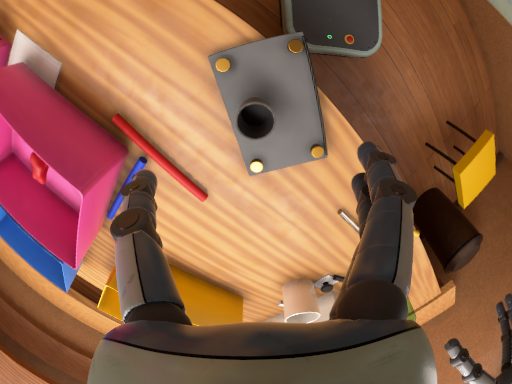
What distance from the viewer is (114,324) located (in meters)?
0.860

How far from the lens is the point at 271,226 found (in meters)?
0.383

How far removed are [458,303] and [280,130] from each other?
7.713 ft

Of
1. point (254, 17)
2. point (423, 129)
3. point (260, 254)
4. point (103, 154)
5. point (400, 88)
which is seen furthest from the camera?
point (423, 129)

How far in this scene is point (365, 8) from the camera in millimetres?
577

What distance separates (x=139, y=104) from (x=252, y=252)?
1.156 feet

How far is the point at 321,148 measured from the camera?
10.57 inches

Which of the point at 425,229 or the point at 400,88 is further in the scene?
the point at 425,229

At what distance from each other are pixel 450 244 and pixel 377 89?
51.18 inches

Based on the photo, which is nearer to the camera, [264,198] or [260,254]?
[264,198]

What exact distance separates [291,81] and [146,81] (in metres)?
0.197

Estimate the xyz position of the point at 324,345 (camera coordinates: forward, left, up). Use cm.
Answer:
(2.7, -1.2, -2.6)

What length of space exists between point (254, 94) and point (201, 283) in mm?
452

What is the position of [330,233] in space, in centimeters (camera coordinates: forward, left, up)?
(39.8, -15.3, -8.5)

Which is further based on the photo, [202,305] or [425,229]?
[425,229]

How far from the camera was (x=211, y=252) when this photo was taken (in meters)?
0.427

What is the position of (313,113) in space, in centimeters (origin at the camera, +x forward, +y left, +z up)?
(25.0, -7.6, 10.3)

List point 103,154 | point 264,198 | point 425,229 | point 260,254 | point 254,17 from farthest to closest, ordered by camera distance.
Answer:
point 425,229 > point 254,17 > point 260,254 > point 264,198 > point 103,154

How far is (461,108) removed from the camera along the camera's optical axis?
1003mm

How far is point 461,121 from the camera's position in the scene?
1.066 metres

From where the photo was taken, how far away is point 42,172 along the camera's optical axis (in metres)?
0.242

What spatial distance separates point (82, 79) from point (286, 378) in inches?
15.69

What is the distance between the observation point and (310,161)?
29.2cm
